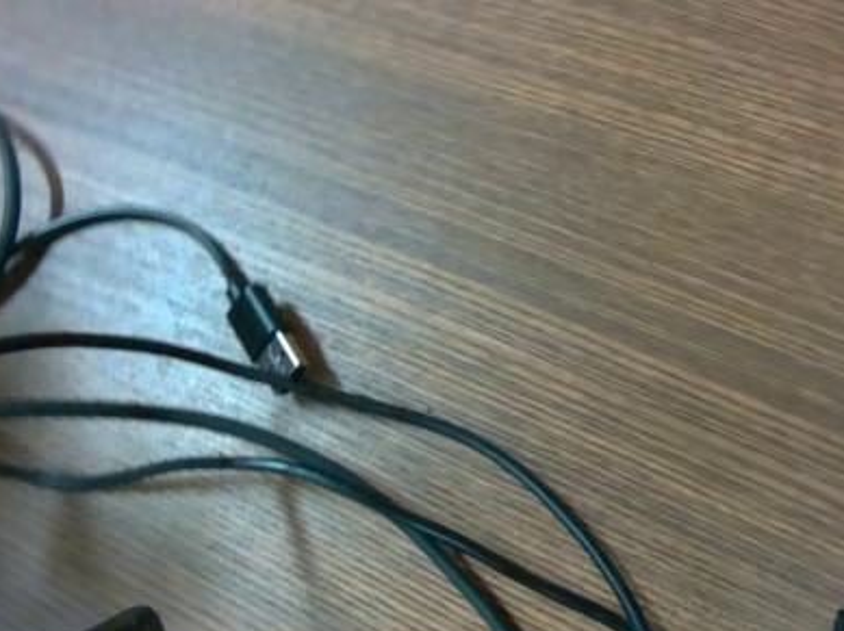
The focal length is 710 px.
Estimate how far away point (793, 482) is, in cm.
16.9
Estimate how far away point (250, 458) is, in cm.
18.7
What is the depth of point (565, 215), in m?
0.194
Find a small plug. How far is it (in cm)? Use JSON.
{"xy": [257, 315], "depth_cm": 18.9}
